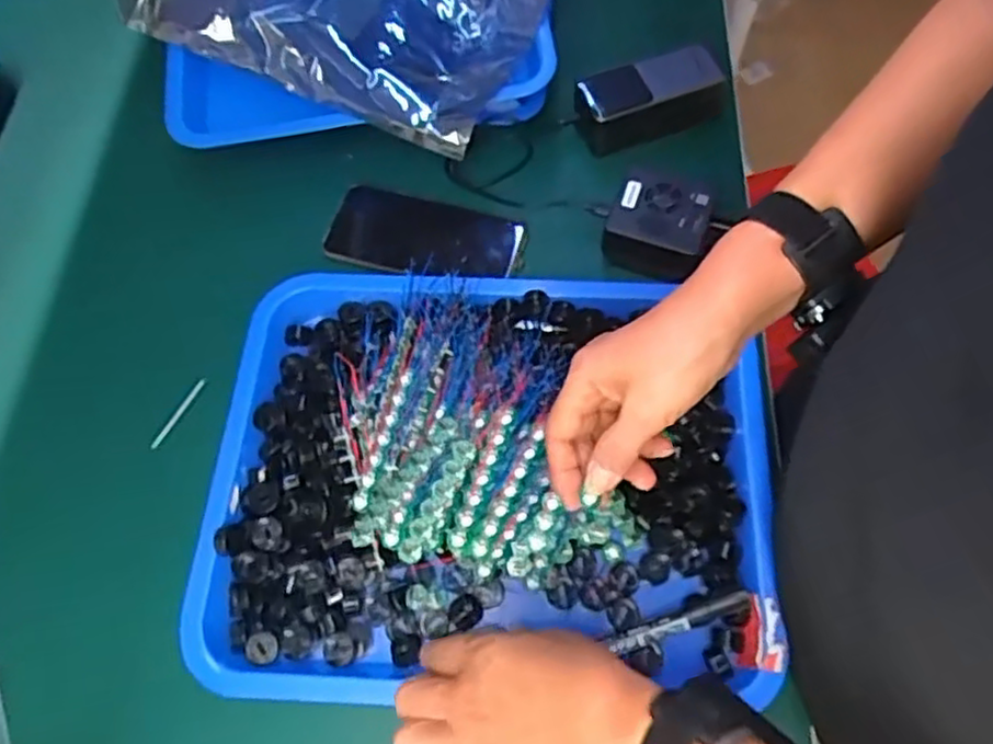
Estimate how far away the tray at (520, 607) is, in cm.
52.0
